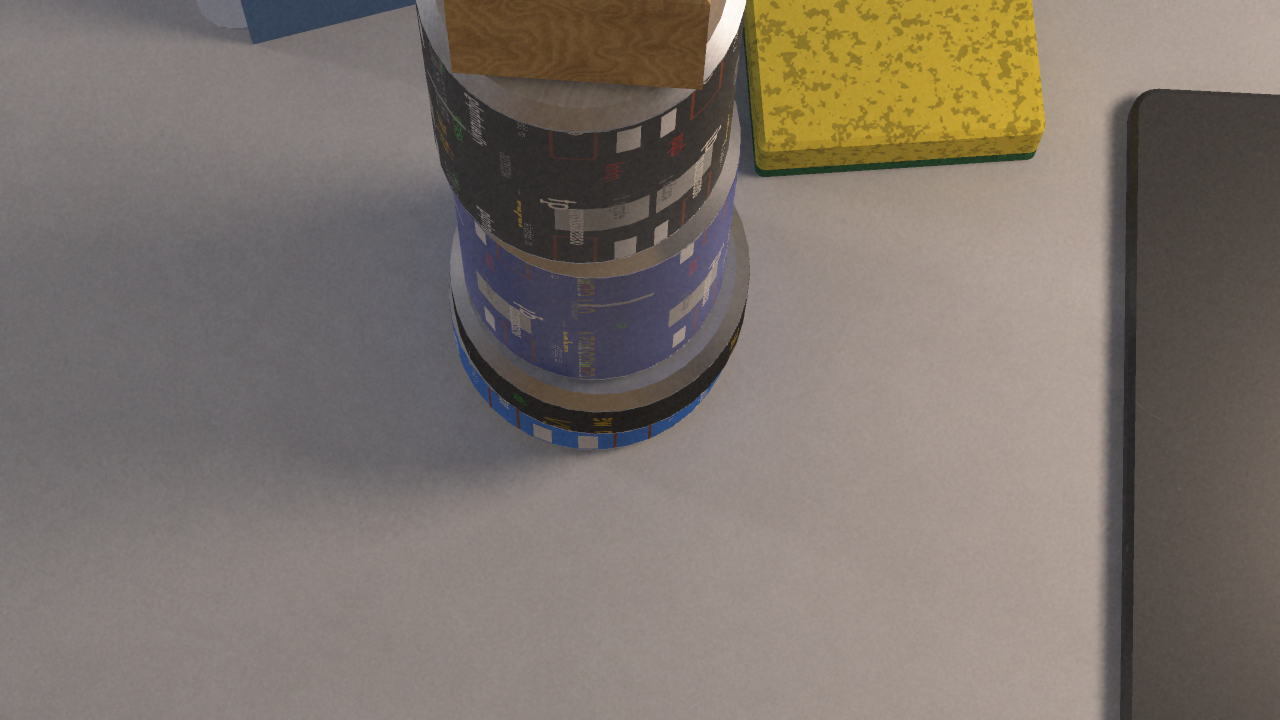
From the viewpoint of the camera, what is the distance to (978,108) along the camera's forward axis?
3.332ft

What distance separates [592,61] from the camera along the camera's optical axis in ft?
2.38

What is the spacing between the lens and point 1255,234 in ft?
3.36

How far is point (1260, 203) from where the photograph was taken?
3.365ft

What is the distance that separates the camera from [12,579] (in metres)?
1.00

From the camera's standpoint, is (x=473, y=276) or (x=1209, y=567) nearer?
(x=473, y=276)

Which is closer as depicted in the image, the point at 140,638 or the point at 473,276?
the point at 473,276

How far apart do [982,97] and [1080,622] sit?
0.16 metres

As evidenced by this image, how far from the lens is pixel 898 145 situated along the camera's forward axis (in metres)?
1.02

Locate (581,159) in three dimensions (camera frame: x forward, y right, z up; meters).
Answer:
(0.759, -0.013, 0.045)

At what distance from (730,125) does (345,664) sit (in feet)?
0.83

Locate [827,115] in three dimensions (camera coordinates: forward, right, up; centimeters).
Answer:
(101.4, 5.6, 7.3)

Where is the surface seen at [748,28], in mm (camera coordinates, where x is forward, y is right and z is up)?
(1024, 33, 100)

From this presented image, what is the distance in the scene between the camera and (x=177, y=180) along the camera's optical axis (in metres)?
1.03

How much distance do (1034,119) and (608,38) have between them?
12.97 inches

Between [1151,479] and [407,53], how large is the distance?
0.26 m

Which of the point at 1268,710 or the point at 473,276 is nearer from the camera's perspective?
the point at 473,276

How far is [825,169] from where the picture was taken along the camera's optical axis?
1034 millimetres

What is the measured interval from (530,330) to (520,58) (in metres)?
0.19

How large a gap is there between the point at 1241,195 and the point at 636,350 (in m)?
0.22

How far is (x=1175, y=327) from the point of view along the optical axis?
1.01m
